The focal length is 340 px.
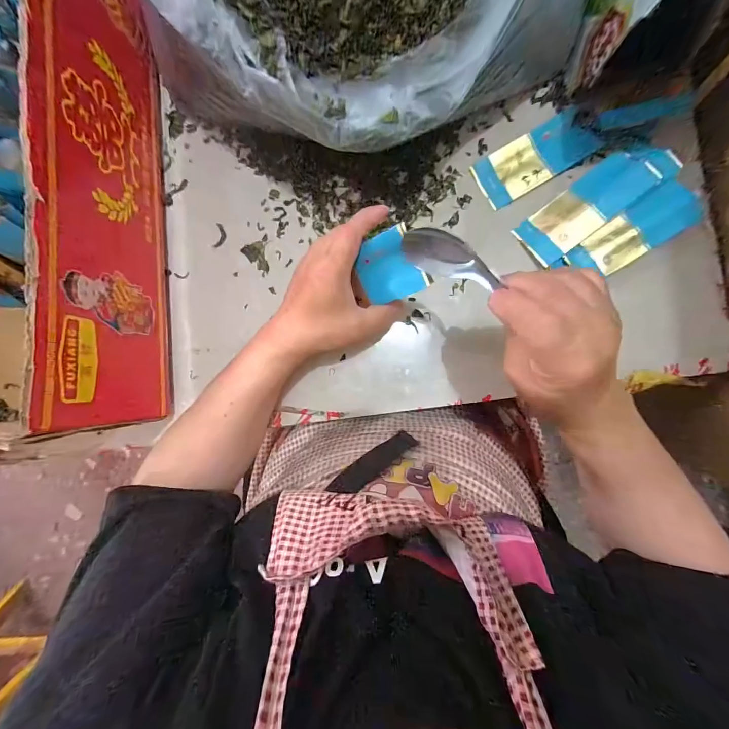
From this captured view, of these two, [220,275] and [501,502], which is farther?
[220,275]

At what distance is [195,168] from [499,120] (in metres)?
0.336

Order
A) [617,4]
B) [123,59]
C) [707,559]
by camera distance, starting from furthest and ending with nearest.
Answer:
1. [123,59]
2. [617,4]
3. [707,559]

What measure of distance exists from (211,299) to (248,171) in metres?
0.148

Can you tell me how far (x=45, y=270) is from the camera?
0.738ft

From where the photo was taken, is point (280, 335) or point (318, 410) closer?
point (280, 335)

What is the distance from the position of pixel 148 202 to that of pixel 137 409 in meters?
0.208

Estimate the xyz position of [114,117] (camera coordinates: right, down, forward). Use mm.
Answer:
(-222, -219, 299)

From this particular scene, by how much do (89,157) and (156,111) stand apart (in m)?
0.151

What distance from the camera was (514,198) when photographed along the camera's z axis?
1.174ft

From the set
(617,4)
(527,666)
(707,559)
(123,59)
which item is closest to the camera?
(527,666)

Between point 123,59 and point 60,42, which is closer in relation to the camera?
point 60,42

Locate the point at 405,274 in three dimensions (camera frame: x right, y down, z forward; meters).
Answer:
(0.034, -0.074, 0.274)

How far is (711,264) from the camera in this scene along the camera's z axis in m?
0.355

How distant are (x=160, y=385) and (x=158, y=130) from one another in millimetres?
283

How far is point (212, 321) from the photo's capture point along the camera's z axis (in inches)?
14.29

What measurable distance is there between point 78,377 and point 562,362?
1.084ft

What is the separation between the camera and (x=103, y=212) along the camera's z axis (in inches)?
10.94

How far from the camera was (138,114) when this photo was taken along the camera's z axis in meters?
0.333

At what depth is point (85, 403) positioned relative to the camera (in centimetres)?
25.5

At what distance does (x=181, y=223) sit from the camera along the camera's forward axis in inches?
14.49

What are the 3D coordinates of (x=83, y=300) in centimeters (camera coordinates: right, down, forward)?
(-21.1, -4.8, 25.3)

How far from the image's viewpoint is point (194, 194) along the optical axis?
0.373 meters
